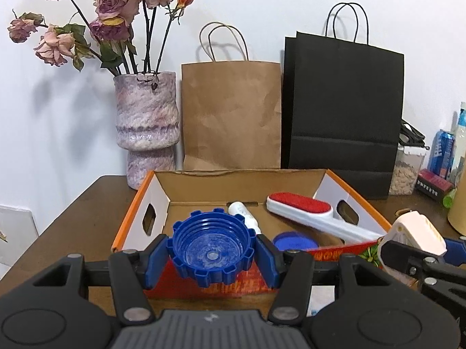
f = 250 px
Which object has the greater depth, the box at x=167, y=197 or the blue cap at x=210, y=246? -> the box
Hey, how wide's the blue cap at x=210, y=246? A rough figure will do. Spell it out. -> five centimetres
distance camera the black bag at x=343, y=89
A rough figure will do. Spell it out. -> forty-two centimetres
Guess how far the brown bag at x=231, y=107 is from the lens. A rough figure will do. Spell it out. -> forty-nine centimetres
